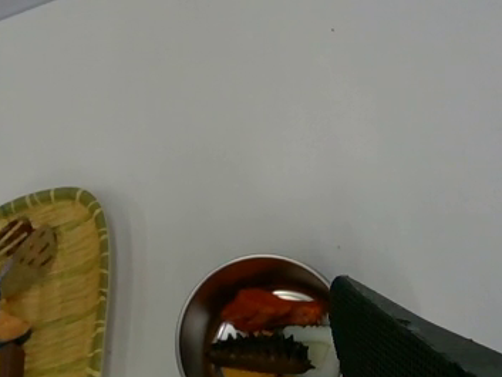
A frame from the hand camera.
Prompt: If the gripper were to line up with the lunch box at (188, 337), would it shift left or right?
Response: Right.

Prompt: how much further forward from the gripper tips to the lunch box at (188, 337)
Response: 10.7 centimetres.

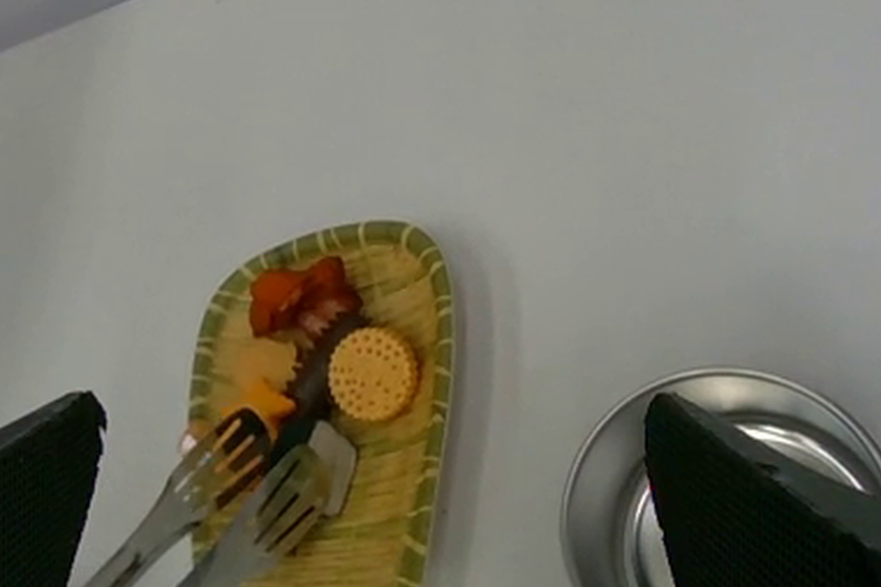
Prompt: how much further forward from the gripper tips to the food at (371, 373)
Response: 18.1 centimetres.

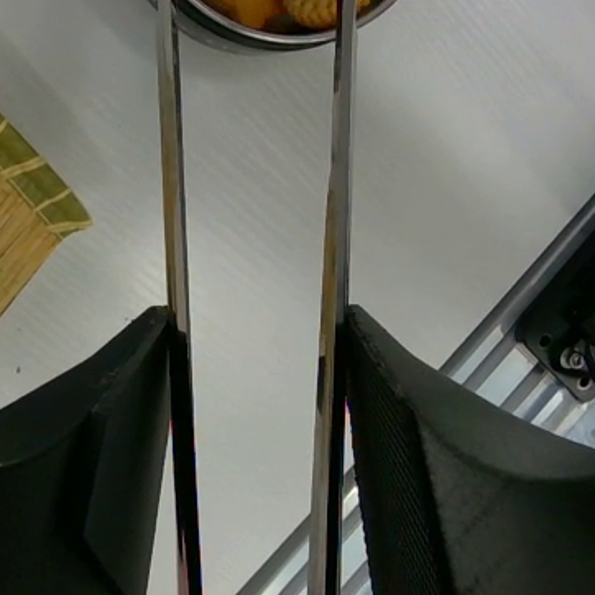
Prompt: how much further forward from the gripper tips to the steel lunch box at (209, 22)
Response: 12.6 centimetres.

